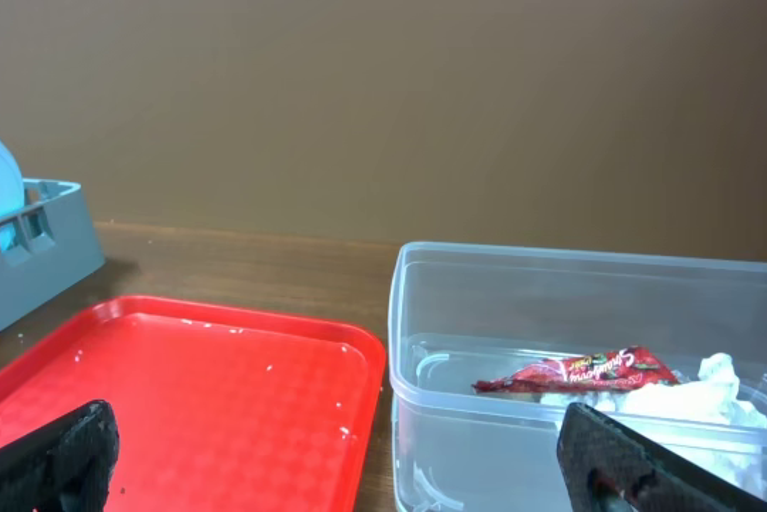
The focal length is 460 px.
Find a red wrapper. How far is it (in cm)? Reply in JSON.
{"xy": [618, 370], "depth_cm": 34.4}
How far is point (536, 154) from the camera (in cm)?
55.4
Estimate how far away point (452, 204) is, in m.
0.602
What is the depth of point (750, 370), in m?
0.379
